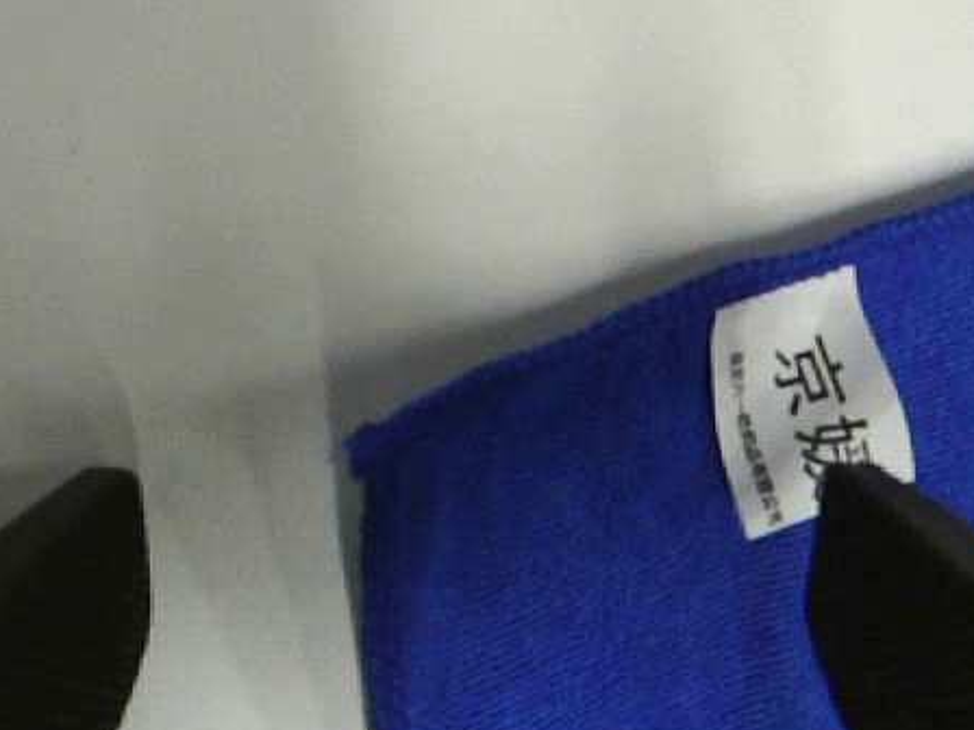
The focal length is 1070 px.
which direction should the robot hand go, and how much, to face the large royal-blue plush microfibre towel at (x=590, y=659) straight on
=> right by 16 millimetres and down by 34 millimetres
